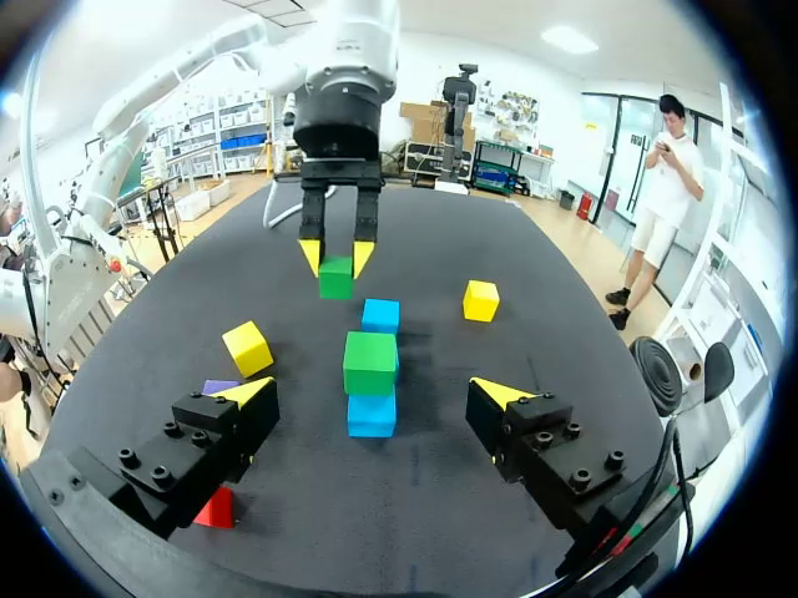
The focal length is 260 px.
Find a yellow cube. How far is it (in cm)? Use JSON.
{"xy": [245, 341], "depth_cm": 18.5}
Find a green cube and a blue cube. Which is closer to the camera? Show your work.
Green cube: pixel (369, 354), depth ≈ 15.2 cm
Blue cube: pixel (380, 314), depth ≈ 22.3 cm
Comparison: 15.2 < 22.3
Closer to the camera: green cube
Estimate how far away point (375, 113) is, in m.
0.172
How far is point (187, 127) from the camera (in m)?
2.226
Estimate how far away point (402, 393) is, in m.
0.195
